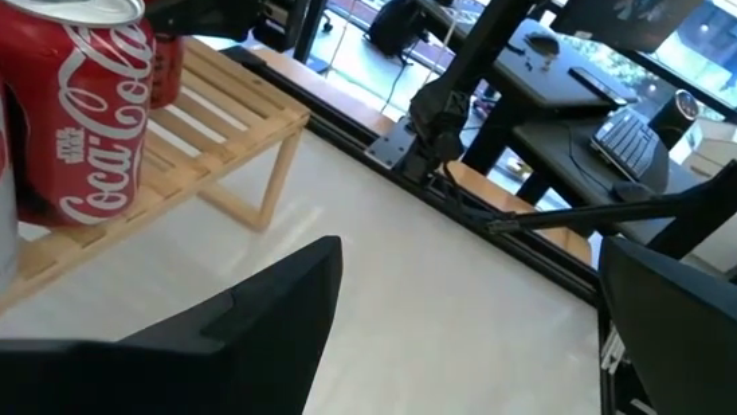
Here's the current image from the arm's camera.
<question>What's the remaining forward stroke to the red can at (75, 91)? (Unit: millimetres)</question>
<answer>about 85mm</answer>
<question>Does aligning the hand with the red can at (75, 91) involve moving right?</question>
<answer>no</answer>
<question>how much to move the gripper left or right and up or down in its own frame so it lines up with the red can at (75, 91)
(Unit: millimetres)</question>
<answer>158mm left, 27mm up</answer>
